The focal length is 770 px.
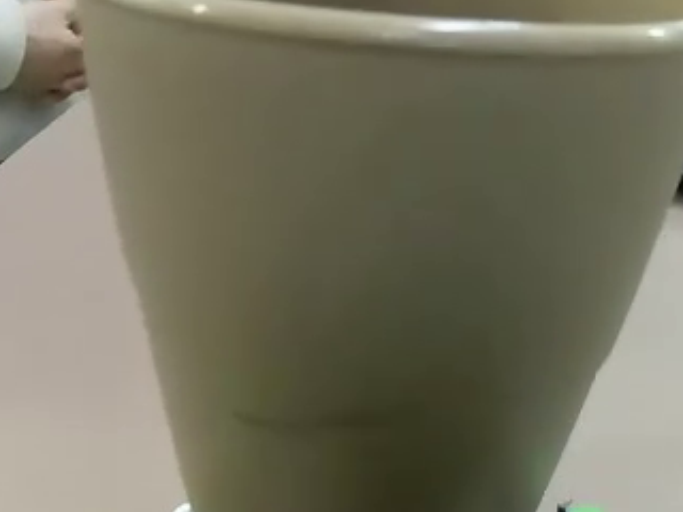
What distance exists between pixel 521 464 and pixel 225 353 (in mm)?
49

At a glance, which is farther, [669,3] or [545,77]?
[669,3]

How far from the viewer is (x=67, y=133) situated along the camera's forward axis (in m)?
0.425

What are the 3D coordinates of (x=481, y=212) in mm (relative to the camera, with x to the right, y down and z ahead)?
(14, -4, 77)

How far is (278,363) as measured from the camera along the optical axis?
92mm

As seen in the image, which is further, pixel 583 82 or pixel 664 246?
pixel 664 246

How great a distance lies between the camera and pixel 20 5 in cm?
53.5

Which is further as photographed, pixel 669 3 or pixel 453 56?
pixel 669 3

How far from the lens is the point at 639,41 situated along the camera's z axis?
0.072m

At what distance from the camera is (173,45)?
0.073 m

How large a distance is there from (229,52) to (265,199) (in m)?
0.016

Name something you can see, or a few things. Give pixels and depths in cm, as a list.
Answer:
- cup (387, 293): 8.3 cm

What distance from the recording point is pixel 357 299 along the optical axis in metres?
0.084

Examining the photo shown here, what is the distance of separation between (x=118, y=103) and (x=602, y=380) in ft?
0.749

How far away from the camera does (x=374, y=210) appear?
77 mm

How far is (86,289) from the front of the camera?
0.988ft

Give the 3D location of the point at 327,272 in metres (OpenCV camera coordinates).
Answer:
(-0.001, 0.002, 0.082)
